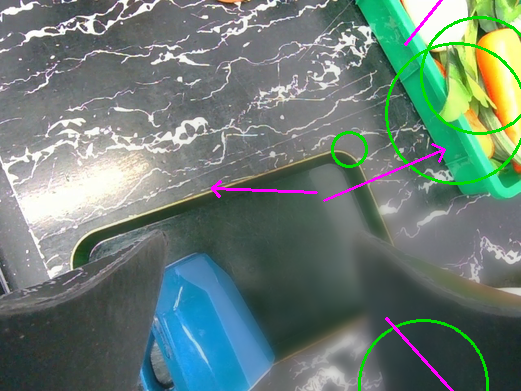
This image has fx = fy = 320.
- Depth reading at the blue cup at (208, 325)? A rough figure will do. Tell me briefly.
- 25 cm.
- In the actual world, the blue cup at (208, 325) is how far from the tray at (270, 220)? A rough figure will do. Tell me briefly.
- approx 14 cm
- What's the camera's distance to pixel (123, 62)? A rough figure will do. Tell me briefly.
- Looks like 35 cm.
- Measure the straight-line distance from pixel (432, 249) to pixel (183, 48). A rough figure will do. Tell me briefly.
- The distance is about 39 cm.
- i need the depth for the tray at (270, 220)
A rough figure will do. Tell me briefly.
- Close to 35 cm.
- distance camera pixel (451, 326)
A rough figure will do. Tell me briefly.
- It's about 7 cm away.
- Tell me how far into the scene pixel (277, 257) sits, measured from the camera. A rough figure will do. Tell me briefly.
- Depth: 35 cm.
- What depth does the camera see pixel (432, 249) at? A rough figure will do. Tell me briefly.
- Maybe 40 cm.
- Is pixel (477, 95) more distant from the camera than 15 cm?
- Yes.
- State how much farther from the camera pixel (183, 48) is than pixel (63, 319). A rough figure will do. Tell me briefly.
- by 30 cm
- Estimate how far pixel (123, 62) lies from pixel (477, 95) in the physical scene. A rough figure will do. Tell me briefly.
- Looks like 41 cm.
